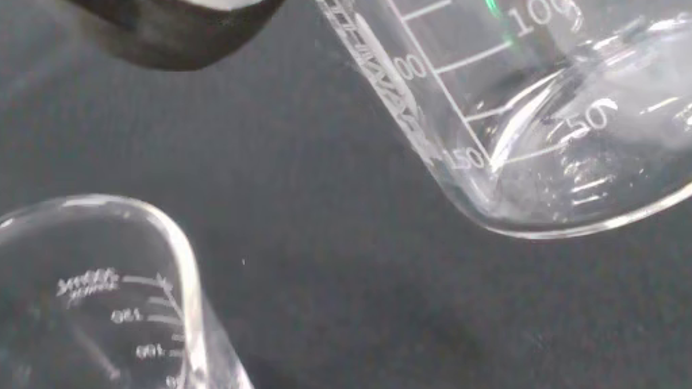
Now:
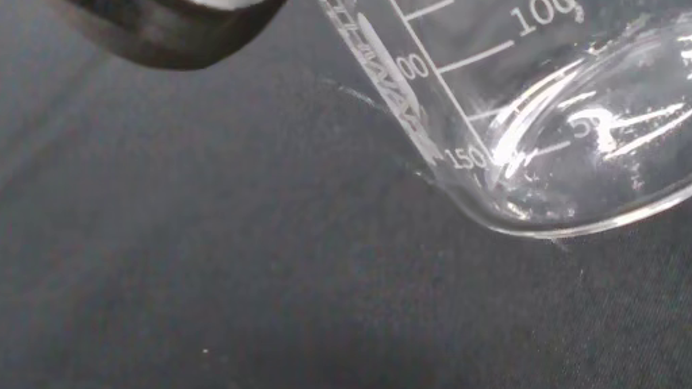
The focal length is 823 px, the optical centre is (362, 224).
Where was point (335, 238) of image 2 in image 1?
[347, 185]
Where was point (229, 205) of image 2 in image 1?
[252, 143]
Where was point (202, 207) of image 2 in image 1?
[227, 140]
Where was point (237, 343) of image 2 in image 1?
[267, 256]
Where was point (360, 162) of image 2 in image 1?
[366, 127]
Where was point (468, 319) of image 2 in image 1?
[452, 263]
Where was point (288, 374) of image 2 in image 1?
[312, 285]
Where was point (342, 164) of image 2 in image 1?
[351, 125]
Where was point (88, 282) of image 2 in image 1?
[126, 188]
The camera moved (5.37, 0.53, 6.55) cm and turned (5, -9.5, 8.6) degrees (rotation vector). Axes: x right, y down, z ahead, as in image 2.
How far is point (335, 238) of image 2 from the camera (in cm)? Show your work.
Match in image 1: (347, 185)
Lens distortion: small
Without the rotation = (347, 185) rotated by (-5, 9.5, -8.6) degrees = (484, 249)
Shift in x = 484 - 335 = 149 px
Pixels from centre = 484 - 362 = 122 px
Depth = (focal length · move right - pixels from centre · move ahead) / shift = (823 · 5.37 - 122 · 6.55) / 149 = (4419.51 - 799.1) / 149 = 3620.41 / 149 = 24.3 cm
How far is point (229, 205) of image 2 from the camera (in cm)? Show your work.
Match in image 1: (252, 143)
Lens distortion: small
Without the rotation = (252, 143) rotated by (-5, 9.5, -8.6) degrees = (384, 222)
Shift in x = 384 - 229 = 155 px
Pixels from centre = 384 - 362 = 22 px
Depth = (focal length · move right - pixels from centre · move ahead) / shift = (823 · 5.37 - 22 · 6.55) / 155 = (4419.51 - 144.1) / 155 = 4275.41 / 155 = 27.6 cm
